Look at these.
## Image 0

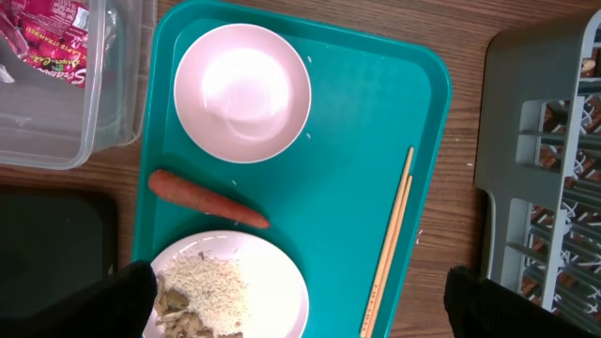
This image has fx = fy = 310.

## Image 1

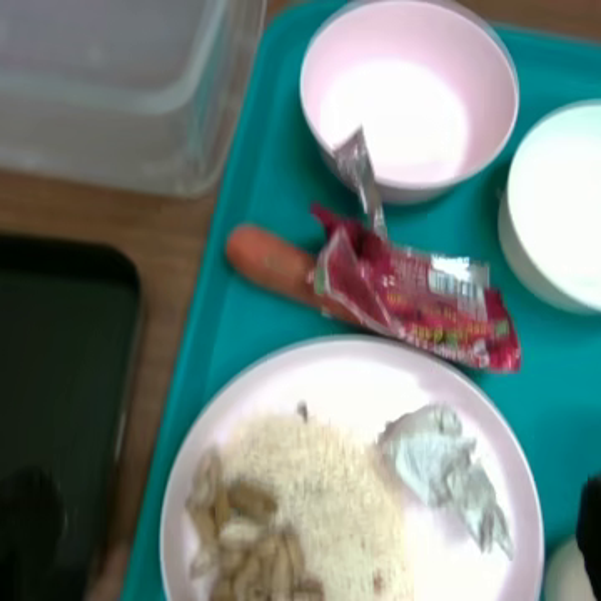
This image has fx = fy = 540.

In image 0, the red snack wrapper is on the left.
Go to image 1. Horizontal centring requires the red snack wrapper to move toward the left.
